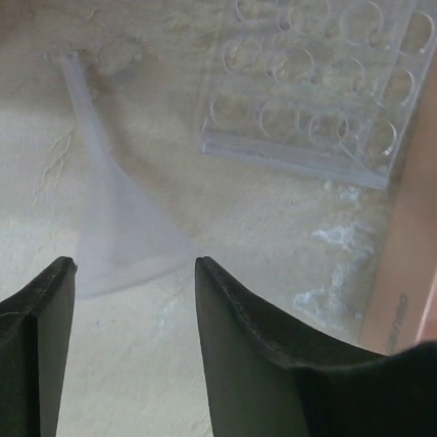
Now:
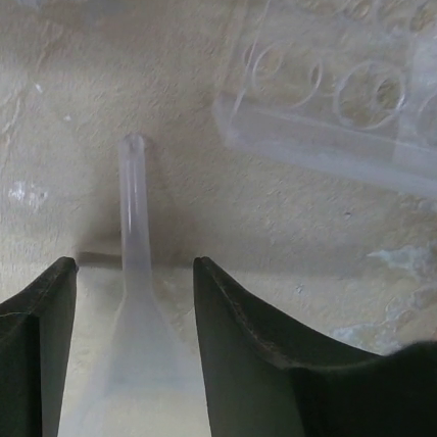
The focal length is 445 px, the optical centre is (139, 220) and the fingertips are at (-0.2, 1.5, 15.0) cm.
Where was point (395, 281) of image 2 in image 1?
[334, 253]
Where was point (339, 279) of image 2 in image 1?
[294, 254]
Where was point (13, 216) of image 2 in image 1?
[63, 216]
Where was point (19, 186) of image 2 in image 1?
[69, 194]
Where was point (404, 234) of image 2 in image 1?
[334, 218]
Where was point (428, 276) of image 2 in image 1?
[356, 248]
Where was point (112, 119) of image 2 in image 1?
[130, 146]
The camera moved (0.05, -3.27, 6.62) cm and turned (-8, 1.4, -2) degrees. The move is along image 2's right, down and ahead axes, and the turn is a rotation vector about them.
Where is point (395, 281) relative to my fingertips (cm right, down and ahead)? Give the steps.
In image 1: (334, 253)
Lens distortion: small
Without the rotation = (334, 253) rotated by (8, -1.4, 2) degrees = (321, 197)
Shift in y = 197 - 281 = -84 px
Pixels from centre = 197 - 220 = -23 px
Depth = (focal length × move down - pixels from centre × move ahead) / shift = (445 × (-3.27) - (-23) × 6.62) / (-84) = (-1455.15 - (-152.26)) / (-84) = -1302.89 / (-84) = 15.5 cm
Right of the camera = (x - centre x) × depth / focal length = (395 - 139) × 15.5 / 445 = 8.9 cm
Down from the camera = (y - centre y) × depth / focal length = (281 - 220) × 15.5 / 445 = 2.1 cm
Offset = (right, down, depth) - fingertips = (8.9, 2.1, 15.5) - (-0.2, 1.5, 15.0) = (9.1, 0.6, 0.5) cm
Between the fingers? no
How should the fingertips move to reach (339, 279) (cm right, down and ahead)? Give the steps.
In image 1: (294, 254)
Lens distortion: small
Without the rotation = (294, 254) rotated by (8, -1.4, 2) degrees = (281, 197)
Shift in y = 197 - 279 = -82 px
Pixels from centre = 197 - 220 = -23 px
Depth = (focal length × move down - pixels from centre × move ahead) / shift = (445 × (-3.27) - (-23) × 6.62) / (-82) = (-1455.15 - (-152.26)) / (-82) = -1302.89 / (-82) = 15.9 cm
Right of the camera = (x - centre x) × depth / focal length = (339 - 139) × 15.9 / 445 = 7.1 cm
Down from the camera = (y - centre y) × depth / focal length = (279 - 220) × 15.9 / 445 = 2.1 cm
Offset = (right, down, depth) - fingertips = (7.1, 2.1, 15.9) - (-0.2, 1.5, 15.0) = (7.3, 0.6, 0.9) cm
Between the fingers? no
